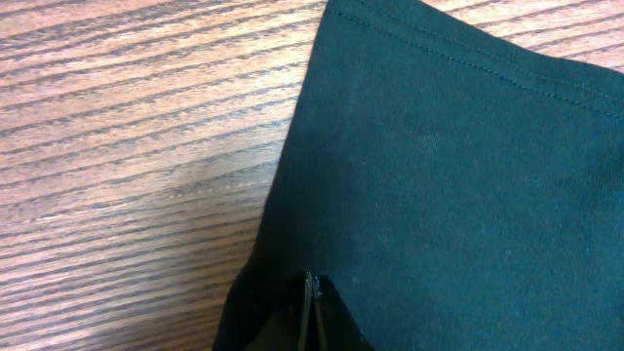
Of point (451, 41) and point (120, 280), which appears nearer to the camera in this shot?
point (120, 280)

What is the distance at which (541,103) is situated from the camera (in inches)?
4.80

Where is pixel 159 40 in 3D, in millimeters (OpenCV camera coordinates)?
(-56, -50, 114)

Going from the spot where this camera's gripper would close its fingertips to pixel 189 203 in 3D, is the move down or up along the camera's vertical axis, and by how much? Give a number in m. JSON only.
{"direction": "up", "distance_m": 0.025}

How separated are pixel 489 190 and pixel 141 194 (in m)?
0.120

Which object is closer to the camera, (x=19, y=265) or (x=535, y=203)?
(x=19, y=265)

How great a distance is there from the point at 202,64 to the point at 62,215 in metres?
0.067

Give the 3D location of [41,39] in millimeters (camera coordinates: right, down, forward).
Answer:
(-96, -48, 110)

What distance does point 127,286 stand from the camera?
9.6cm

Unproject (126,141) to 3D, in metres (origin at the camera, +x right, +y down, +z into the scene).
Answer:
(-0.063, -0.012, 0.105)

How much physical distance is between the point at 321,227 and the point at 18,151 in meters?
0.102

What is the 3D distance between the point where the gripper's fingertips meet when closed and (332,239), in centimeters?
1.8

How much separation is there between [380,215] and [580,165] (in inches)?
3.18

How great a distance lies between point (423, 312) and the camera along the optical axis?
4.09 inches

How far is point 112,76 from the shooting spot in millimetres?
110

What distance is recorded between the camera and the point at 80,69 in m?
0.109

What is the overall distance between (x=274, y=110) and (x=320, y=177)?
2.9 cm

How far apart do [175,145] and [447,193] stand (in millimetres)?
96

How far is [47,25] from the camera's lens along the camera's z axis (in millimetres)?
111

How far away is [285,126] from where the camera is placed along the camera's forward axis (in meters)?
0.113

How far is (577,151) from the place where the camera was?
120 millimetres

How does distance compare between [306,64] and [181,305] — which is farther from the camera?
[306,64]

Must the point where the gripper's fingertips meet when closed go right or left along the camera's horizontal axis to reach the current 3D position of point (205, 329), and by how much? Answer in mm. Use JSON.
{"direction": "left", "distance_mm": 32}

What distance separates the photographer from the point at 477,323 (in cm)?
10.5

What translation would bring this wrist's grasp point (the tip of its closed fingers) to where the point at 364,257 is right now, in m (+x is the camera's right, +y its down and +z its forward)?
(0.018, -0.007, 0.010)
